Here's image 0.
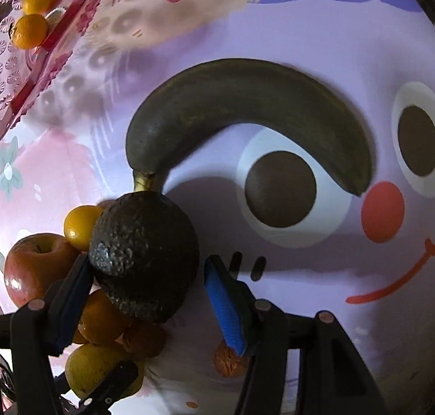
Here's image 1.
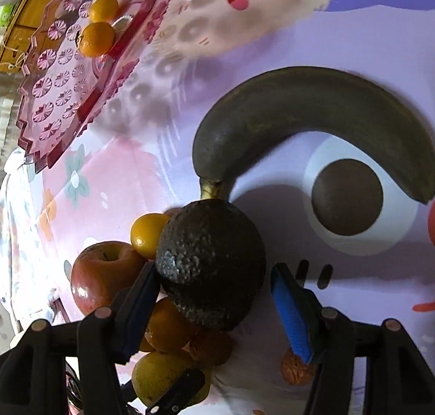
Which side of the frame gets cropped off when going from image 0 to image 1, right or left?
right
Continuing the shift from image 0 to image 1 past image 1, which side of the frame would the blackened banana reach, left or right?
right
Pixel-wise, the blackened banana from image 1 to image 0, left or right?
left
